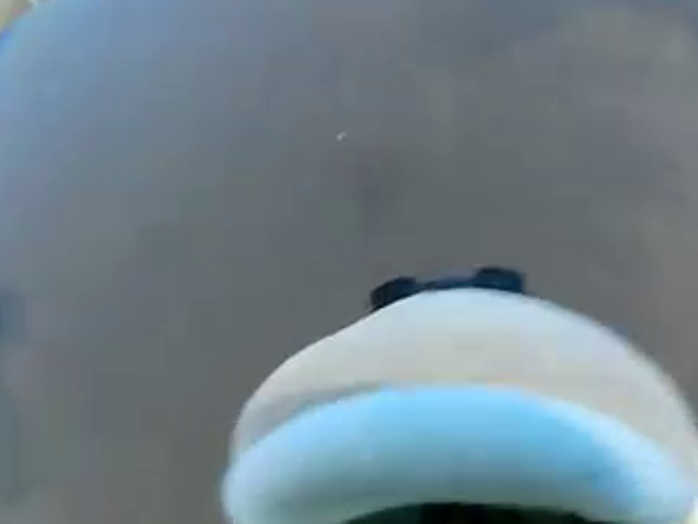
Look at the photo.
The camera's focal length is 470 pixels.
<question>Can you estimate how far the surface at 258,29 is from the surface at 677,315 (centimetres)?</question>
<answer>24.2 cm</answer>
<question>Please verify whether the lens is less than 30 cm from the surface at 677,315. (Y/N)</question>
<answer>Y</answer>
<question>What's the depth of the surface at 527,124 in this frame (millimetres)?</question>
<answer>169 mm</answer>
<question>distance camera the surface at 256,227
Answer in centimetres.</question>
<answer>18.2 cm</answer>
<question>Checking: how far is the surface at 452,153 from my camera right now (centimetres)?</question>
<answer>17.2 cm</answer>
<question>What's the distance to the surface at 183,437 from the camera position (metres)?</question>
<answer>0.162 m</answer>
